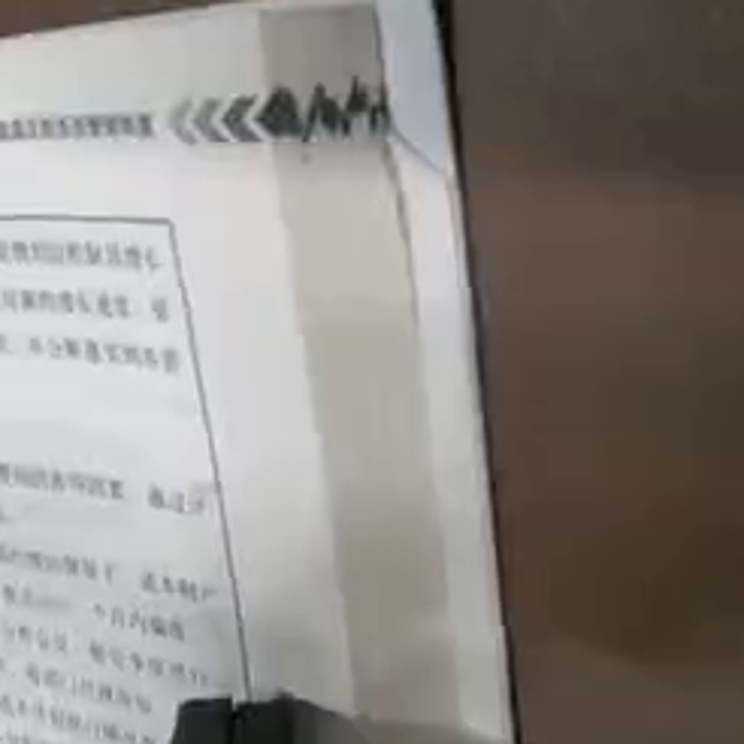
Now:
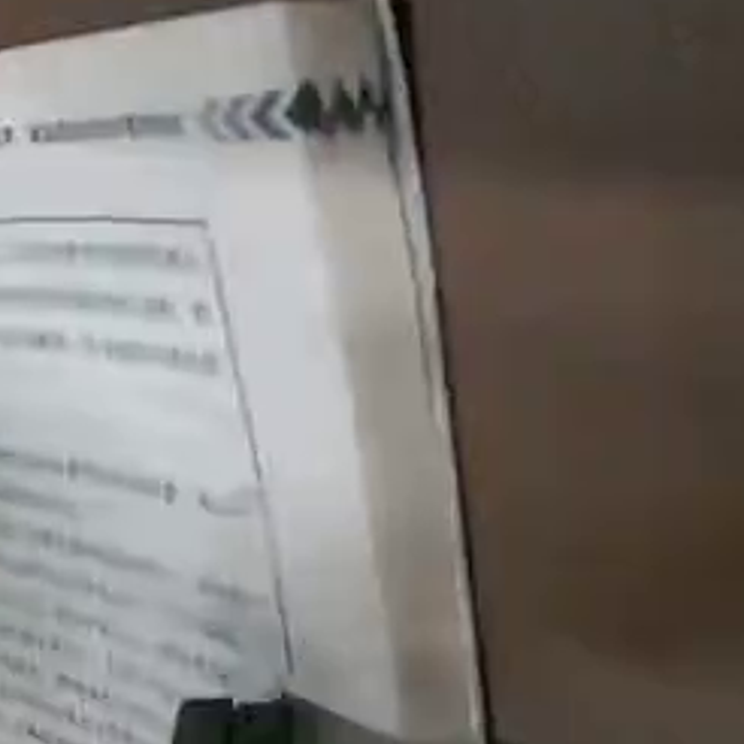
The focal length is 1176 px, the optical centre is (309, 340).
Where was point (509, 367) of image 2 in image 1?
[525, 355]
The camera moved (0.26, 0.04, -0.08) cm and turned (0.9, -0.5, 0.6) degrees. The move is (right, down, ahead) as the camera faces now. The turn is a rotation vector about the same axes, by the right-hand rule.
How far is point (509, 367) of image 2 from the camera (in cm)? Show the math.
Match in image 1: (525, 355)
Lens distortion: small
Corrected for the turn = (525, 355) rotated by (-0.9, 0.5, -0.6) degrees = (536, 371)
Shift in x = 536 - 509 = 27 px
Pixels from centre = 536 - 309 = 227 px
Depth = (focal length × move right - pixels from centre × move ahead) / shift = (1176 × 0.26 - 227 × (-0.08)) / 27 = (305.76 - (-18.16)) / 27 = 323.92 / 27 = 12.0 cm
